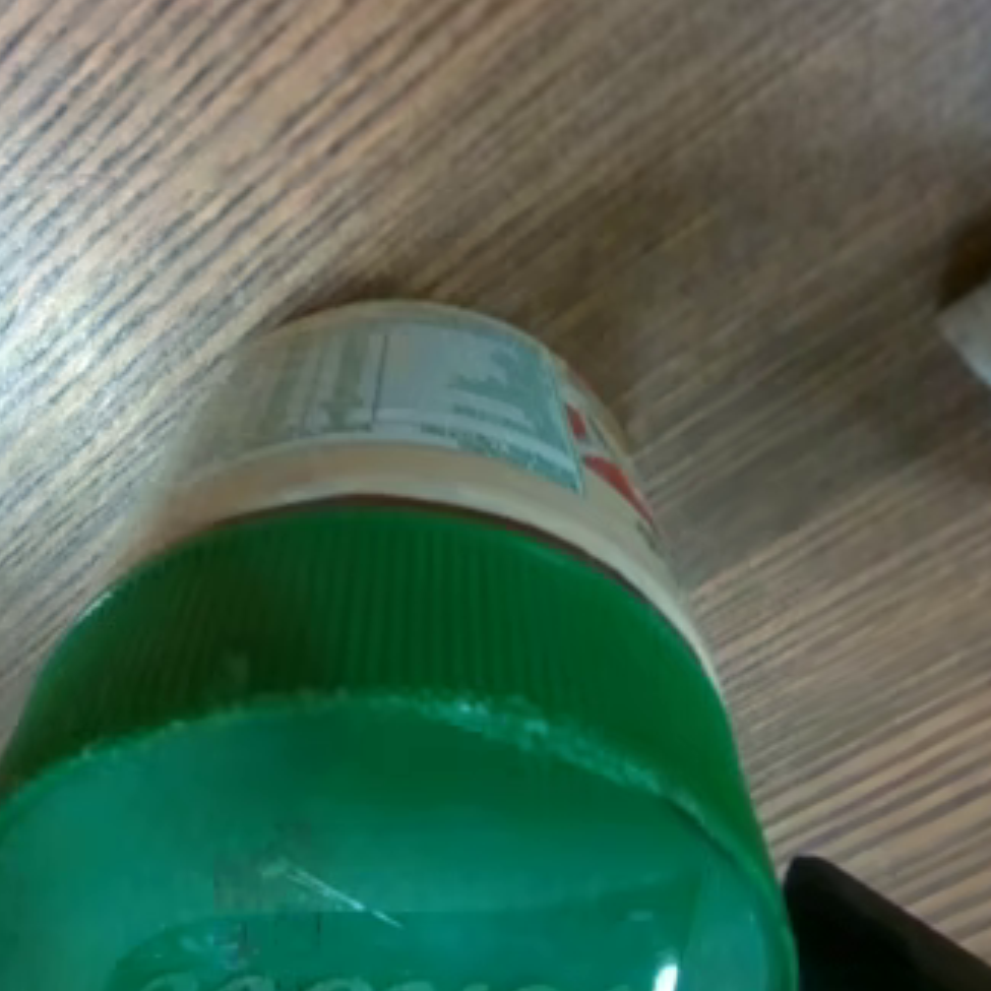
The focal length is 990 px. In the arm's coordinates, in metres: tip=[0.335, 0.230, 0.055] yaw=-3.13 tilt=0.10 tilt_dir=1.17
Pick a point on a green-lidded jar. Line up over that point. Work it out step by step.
Green-lidded jar: pixel (364, 861)
Spot straight below the gripper: (417, 555)
Gap right in the picture ≈ -0.001 m
Gap up in the picture ≈ 0.026 m, ignoring height (the point only appears below the landing spot because of the viewpoint)
Picture right, in the arm's axes = (cos(yaw), sin(yaw)) = (cos(-3.13), sin(-3.13)) = (-1.000, -0.012)
Picture up, in the arm's axes = (-sin(yaw), cos(yaw)) = (0.012, -1.000)
Move = gap right × picture right + gap up × picture up = -0.001 × (-1.000, -0.012) + 0.026 × (0.012, -1.000) = (0.001, -0.026) m
Goal = tip + move = (0.335, 0.230) + (0.001, -0.026) = (0.336, 0.204) m
Distance to move = √(0.001² + (-0.026)²) = 0.026 m
Lined up to begin with (within 0.02 m)? 0.026 ≥ 0.02, so no
